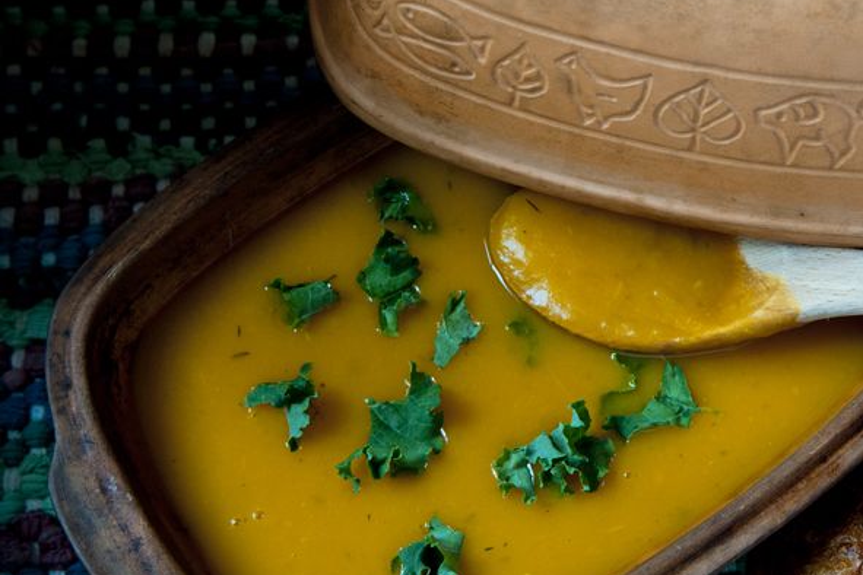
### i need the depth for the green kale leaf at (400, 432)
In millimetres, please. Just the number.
649

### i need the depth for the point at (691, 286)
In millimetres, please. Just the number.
664

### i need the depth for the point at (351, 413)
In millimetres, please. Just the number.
660

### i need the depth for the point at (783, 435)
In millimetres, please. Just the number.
662

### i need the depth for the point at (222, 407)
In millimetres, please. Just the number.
656

